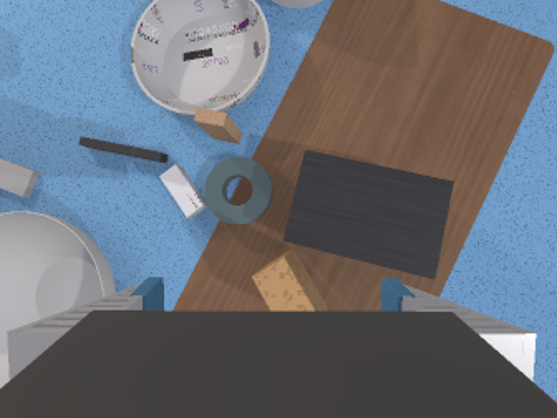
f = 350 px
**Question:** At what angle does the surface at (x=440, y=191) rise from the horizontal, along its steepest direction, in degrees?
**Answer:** 0

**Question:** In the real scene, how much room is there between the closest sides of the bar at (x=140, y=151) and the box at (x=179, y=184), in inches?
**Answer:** 0.5

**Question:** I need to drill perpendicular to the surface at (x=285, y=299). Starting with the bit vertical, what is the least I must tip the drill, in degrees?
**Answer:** 0

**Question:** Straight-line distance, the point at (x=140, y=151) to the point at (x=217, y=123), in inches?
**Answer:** 4.5

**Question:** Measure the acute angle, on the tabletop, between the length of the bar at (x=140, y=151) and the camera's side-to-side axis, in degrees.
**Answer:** 12

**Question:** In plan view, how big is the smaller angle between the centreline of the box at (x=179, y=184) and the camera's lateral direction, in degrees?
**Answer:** 54

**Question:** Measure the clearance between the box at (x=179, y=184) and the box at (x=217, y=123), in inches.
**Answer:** 1.9

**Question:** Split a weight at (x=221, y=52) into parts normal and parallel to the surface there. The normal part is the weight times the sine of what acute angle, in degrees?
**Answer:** 90

